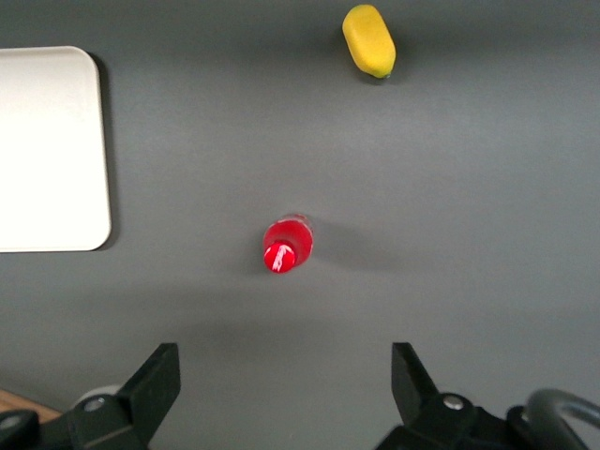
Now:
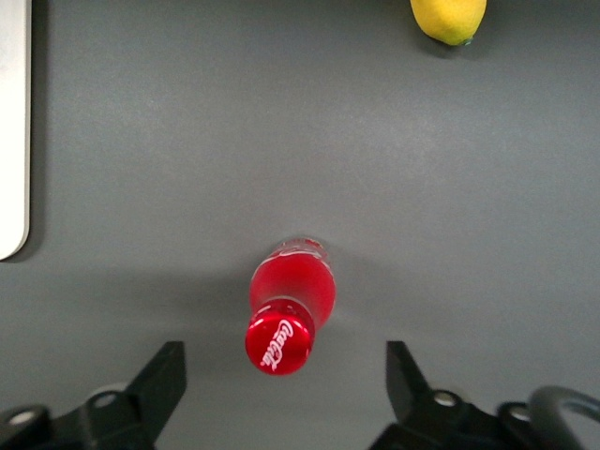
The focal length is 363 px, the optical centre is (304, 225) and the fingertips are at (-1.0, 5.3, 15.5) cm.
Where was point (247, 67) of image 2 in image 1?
[244, 103]
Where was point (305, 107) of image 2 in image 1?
[286, 126]
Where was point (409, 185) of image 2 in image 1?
[361, 172]
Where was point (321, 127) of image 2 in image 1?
[299, 139]
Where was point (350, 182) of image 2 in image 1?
[322, 174]
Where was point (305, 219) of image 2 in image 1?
[293, 202]
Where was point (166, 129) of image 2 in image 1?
[195, 151]
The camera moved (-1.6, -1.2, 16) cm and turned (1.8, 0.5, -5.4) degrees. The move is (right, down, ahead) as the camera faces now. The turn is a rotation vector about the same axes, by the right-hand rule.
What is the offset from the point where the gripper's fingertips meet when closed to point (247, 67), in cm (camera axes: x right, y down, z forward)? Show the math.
In image 1: (244, 103)
Lens distortion: small
Corrected for the turn = (244, 103) rotated by (-1.8, -0.5, 5.4) degrees = (252, 110)
Parallax in y = 110 - 67 = 43 px
Pixels from centre = 110 - 225 = -115 px
Depth = (focal length · move down - pixels from centre · move ahead) / parallax = (363 · (-1.2) - (-115) · 16) / 43 = (-435.6 - (-1840)) / 43 = 1404.4 / 43 = 32.7 cm
Right of the camera = (x - centre x) · depth / focal length = (247 - 304) · 32.7 / 363 = -5.1 cm
Down from the camera = (y - centre y) · depth / focal length = (67 - 225) · 32.7 / 363 = -14.2 cm
From the fingertips = (right, down, depth) - fingertips = (-5.1, -14.2, 32.7) - (-1.0, 5.3, 15.5) = (-4.1, -19.5, 17.2) cm
Between the fingers? no
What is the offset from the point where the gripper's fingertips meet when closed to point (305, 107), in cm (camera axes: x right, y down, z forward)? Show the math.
In image 1: (286, 126)
Lens distortion: small
Corrected for the turn = (286, 126) rotated by (-1.8, -0.5, 5.4) degrees = (292, 137)
Parallax in y = 137 - 107 = 30 px
Pixels from centre = 137 - 225 = -88 px
Depth = (focal length · move down - pixels from centre · move ahead) / parallax = (363 · (-1.2) - (-88) · 16) / 30 = (-435.6 - (-1408)) / 30 = 972.4 / 30 = 32.4 cm
Right of the camera = (x - centre x) · depth / focal length = (305 - 304) · 32.4 / 363 = 0.1 cm
Down from the camera = (y - centre y) · depth / focal length = (107 - 225) · 32.4 / 363 = -10.5 cm
From the fingertips = (right, down, depth) - fingertips = (0.1, -10.5, 32.4) - (-1.0, 5.3, 15.5) = (1.1, -15.8, 16.9) cm
Between the fingers? no
